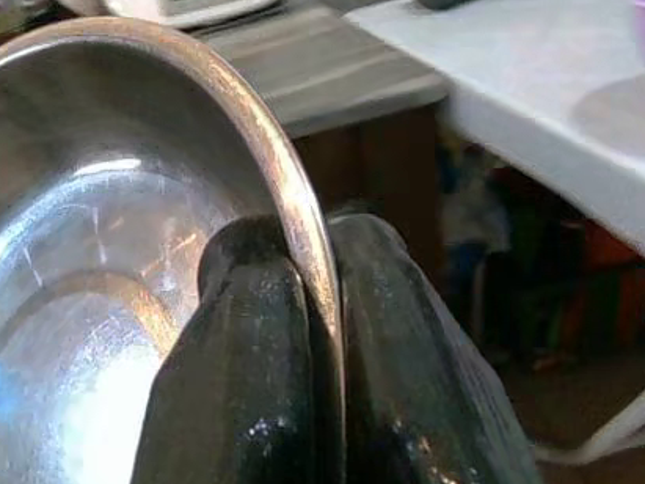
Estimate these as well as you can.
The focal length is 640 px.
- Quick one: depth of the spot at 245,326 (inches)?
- 2.7 inches.
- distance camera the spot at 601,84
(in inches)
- 17.4 inches.
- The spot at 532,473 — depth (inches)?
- 2.5 inches.
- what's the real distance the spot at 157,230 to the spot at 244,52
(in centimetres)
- 58.0 centimetres.
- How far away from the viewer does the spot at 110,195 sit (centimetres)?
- 15.5 centimetres.
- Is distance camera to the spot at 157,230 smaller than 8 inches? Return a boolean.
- True
